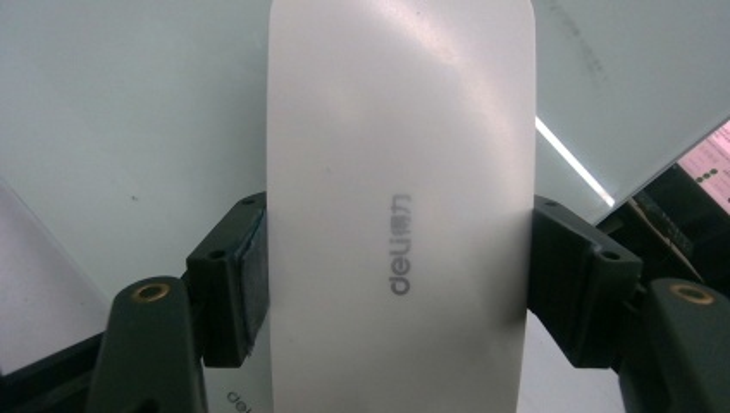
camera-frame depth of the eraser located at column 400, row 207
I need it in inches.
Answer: 3 in
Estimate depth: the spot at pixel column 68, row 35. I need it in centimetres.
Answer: 13 cm
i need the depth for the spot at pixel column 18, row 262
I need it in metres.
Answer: 0.13 m
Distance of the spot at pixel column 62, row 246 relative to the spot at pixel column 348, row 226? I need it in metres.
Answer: 0.12 m
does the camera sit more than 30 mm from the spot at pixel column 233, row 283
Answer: yes
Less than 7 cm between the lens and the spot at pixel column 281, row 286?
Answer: no
